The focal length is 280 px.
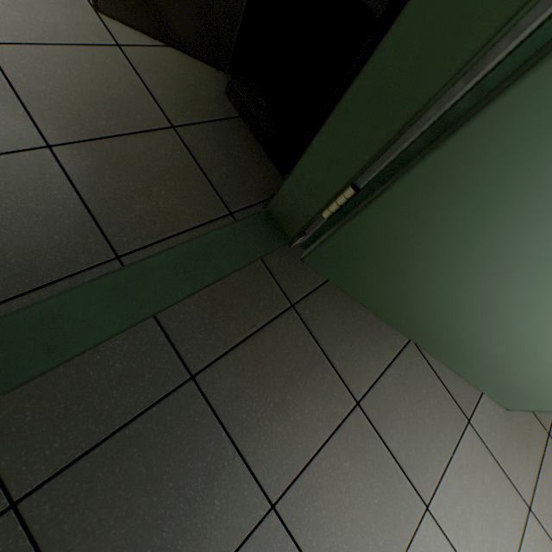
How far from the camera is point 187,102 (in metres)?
1.39

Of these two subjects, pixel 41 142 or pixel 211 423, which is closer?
pixel 211 423

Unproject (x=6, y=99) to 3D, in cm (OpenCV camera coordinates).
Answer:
(-100, -65, 102)

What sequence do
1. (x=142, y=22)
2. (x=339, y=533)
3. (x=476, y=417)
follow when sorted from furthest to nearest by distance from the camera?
(x=476, y=417) → (x=142, y=22) → (x=339, y=533)

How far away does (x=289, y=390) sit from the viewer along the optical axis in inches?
42.5

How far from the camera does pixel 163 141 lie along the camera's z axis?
49.0 inches

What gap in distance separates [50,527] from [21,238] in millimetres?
817

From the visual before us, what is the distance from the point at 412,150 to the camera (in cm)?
78

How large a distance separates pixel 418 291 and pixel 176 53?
5.62 feet

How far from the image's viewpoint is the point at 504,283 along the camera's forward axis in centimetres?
91

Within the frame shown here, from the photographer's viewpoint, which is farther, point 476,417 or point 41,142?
point 476,417

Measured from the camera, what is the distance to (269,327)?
1.14m

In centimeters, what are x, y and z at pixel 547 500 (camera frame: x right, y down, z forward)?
(142, 118, 145)

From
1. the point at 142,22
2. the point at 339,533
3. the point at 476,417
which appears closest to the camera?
the point at 339,533

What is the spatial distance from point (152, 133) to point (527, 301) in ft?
5.27

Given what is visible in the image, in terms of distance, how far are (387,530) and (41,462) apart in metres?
1.18

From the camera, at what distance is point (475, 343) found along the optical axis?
47.6 inches

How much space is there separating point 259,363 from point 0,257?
90 cm

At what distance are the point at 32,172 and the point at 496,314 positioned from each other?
1.76 meters

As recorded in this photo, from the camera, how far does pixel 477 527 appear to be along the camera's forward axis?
3.98ft

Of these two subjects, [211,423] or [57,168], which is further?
[57,168]

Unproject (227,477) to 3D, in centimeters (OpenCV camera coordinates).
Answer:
(-16, 65, 89)

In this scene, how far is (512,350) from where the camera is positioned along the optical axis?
1.14 meters
